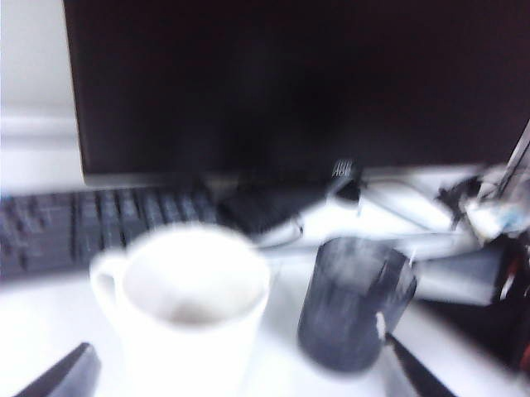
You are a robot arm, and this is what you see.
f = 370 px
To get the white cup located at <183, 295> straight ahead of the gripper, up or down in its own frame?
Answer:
down
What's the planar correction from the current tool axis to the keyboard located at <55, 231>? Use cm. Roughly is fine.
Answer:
20 to the left; 13 down
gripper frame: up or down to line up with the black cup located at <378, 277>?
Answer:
down
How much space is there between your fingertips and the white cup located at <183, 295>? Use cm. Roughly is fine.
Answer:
18
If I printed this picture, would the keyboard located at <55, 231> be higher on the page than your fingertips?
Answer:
yes
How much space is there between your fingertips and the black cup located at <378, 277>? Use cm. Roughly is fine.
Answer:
23
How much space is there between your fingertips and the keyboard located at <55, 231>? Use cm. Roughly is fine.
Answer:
34
